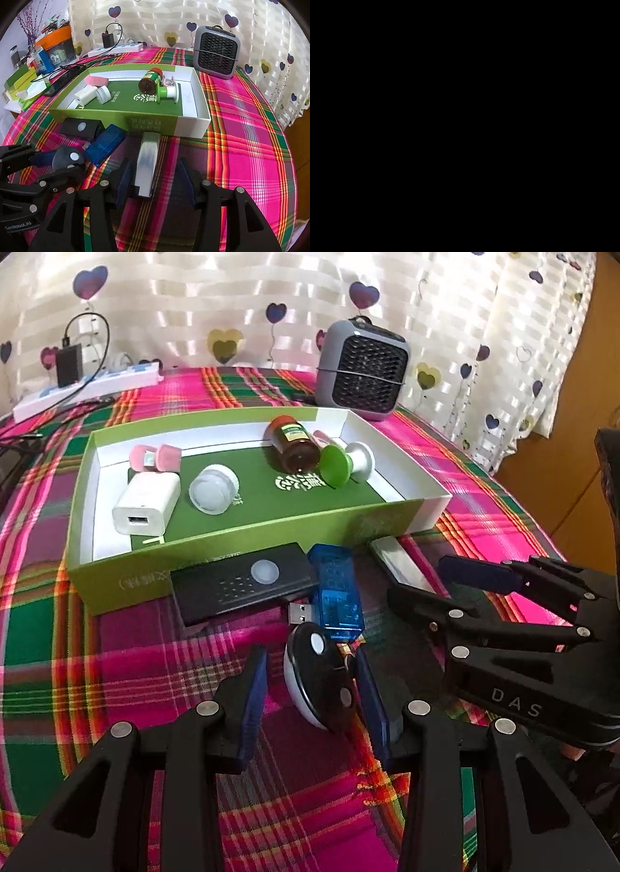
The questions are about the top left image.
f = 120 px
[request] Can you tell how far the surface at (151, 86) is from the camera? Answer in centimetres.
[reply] ~18.3 cm
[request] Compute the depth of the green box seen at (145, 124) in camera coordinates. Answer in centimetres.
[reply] ~13.4 cm
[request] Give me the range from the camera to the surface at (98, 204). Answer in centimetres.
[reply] ~5.4 cm
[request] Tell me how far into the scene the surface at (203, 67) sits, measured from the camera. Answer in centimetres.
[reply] ~24.9 cm
